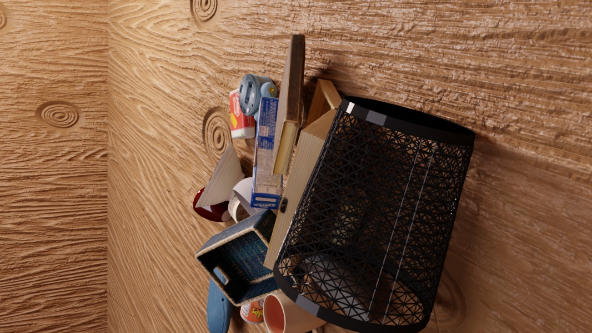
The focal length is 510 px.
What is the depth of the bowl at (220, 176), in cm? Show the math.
Endpoints: (231, 142), (197, 207)
Actual size ≈ 17.4 cm
Apparent size = sqrt((231 - 197)^2 + (207 - 142)^2) = 73 px
Distance from the camera = focal length * actual size / apparent size = 510 * 17.4 / 73 = 121.6 cm
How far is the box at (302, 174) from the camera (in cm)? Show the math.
Endpoints: (332, 83), (269, 268)
Actual size ≈ 32.6 cm
Apparent size = sqrt((332 - 269)^2 + (268 - 83)^2) = 195 px
Distance from the camera = focal length * actual size / apparent size = 510 * 32.6 / 195 = 85.3 cm
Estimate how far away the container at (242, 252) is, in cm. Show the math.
Endpoints: (195, 257), (276, 216)
Actual size ≈ 17.7 cm
Apparent size = sqrt((276 - 195)^2 + (257 - 216)^2) = 91 px
Distance from the camera = focal length * actual size / apparent size = 510 * 17.7 / 91 = 99.2 cm
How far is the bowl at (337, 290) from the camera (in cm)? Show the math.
Endpoints: (306, 257), (369, 321)
Actual size ≈ 14.4 cm
Apparent size = sqrt((369 - 306)^2 + (321 - 257)^2) = 90 px
Distance from the camera = focal length * actual size / apparent size = 510 * 14.4 / 90 = 81.6 cm
